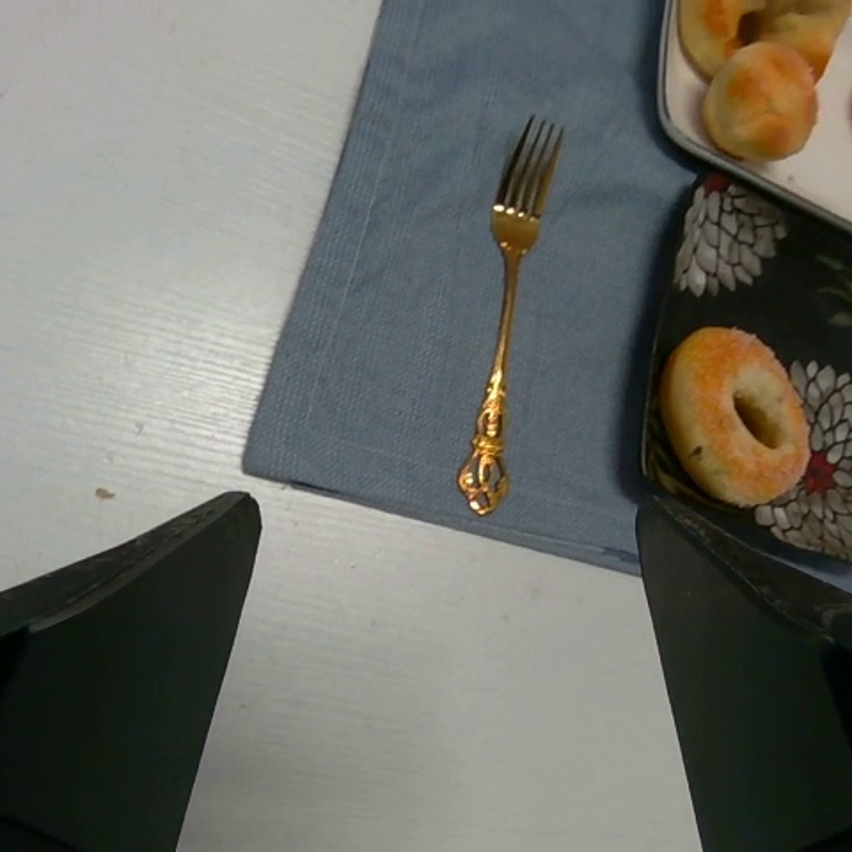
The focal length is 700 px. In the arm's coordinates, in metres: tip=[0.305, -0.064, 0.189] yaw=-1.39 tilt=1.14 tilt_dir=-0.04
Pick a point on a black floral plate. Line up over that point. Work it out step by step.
Black floral plate: pixel (764, 270)
Spot straight below the gripper: (289, 545)
Offset right in the picture ~ 0.270 m
Offset up in the picture ~ 0.169 m
Picture right, in the arm's axes = (cos(yaw), sin(yaw)) = (cos(-1.39), sin(-1.39)) = (0.180, -0.984)
Picture up, in the arm's axes = (-sin(yaw), cos(yaw)) = (0.984, 0.180)
Move = offset right * picture right + offset up * picture up = 0.270 * (0.180, -0.984) + 0.169 * (0.984, 0.180) = (0.215, -0.235) m
New position = tip + move = (0.305, -0.064) + (0.215, -0.235) = (0.520, -0.299) m
Distance to move = sqrt(0.215**2 + (-0.235)**2) = 0.319 m
Lined up already (within 0.02 m)? 0.319 >= 0.02, so no
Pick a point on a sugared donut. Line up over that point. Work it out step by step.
Sugared donut: pixel (728, 398)
Spot straight below the gripper: (289, 545)
Offset right in the picture ~ 0.204 m
Offset up in the picture ~ 0.076 m
Picture right, in the arm's axes = (cos(yaw), sin(yaw)) = (cos(-1.39), sin(-1.39)) = (0.180, -0.984)
Picture up, in the arm's axes = (-sin(yaw), cos(yaw)) = (0.984, 0.180)
Move = offset right * picture right + offset up * picture up = 0.204 * (0.180, -0.984) + 0.076 * (0.984, 0.180) = (0.112, -0.187) m
New position = tip + move = (0.305, -0.064) + (0.112, -0.187) = (0.417, -0.251) m
Distance to move = sqrt(0.112**2 + (-0.187)**2) = 0.218 m
Lined up already (within 0.02 m)? 0.218 >= 0.02, so no
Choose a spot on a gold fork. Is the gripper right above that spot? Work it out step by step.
Gold fork: pixel (520, 203)
Spot straight below the gripper: (289, 545)
Offset right in the picture ~ 0.107 m
Offset up in the picture ~ 0.179 m
Picture right, in the arm's axes = (cos(yaw), sin(yaw)) = (cos(-1.39), sin(-1.39)) = (0.180, -0.984)
Picture up, in the arm's axes = (-sin(yaw), cos(yaw)) = (0.984, 0.180)
Move = offset right * picture right + offset up * picture up = 0.107 * (0.180, -0.984) + 0.179 * (0.984, 0.180) = (0.195, -0.073) m
New position = tip + move = (0.305, -0.064) + (0.195, -0.073) = (0.500, -0.137) m
Distance to move = sqrt(0.195**2 + (-0.073)**2) = 0.208 m
Lined up (within 0.02 m)? 0.208 >= 0.02, so no
